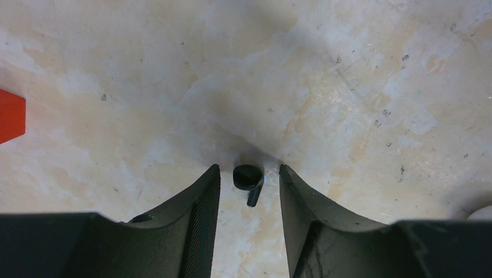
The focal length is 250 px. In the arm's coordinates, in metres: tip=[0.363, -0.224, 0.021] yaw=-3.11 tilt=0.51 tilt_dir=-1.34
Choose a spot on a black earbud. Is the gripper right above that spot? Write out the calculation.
Black earbud: at (248, 179)
Going straight down, the gripper lands at: (250, 171)
Gap right in the image ≈ -0.001 m
Gap up in the image ≈ -0.004 m
Image right, in the arm's axes = (cos(yaw), sin(yaw)) = (cos(-3.11), sin(-3.11)) = (-1.000, -0.032)
Image up, in the arm's axes = (-sin(yaw), cos(yaw)) = (0.032, -1.000)
Move = gap right × image right + gap up × image up = -0.001 × (-1.000, -0.032) + (-0.004) × (0.032, -1.000) = (0.001, 0.004) m
Target = tip + move = (0.363, -0.224) + (0.001, 0.004) = (0.364, -0.220) m
Distance to move = √(0.001² + 0.004²) = 0.004 m
Lined up (within 0.02 m)? 0.004 < 0.02, so yes
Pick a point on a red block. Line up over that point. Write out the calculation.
Red block: at (10, 115)
Going straight down, the gripper lands at: (250, 171)
Gap right in the image ≈ -0.135 m
Gap up in the image ≈ 0.032 m
Image right, in the arm's axes = (cos(yaw), sin(yaw)) = (cos(-3.11), sin(-3.11)) = (-1.000, -0.032)
Image up, in the arm's axes = (-sin(yaw), cos(yaw)) = (0.032, -1.000)
Move = gap right × image right + gap up × image up = -0.135 × (-1.000, -0.032) + 0.032 × (0.032, -1.000) = (0.136, -0.028) m
Target = tip + move = (0.363, -0.224) + (0.136, -0.028) = (0.499, -0.252) m
Distance to move = √(0.136² + (-0.028)²) = 0.139 m
Lined up before the move (within 0.02 m)? 0.139 ≥ 0.02, so no
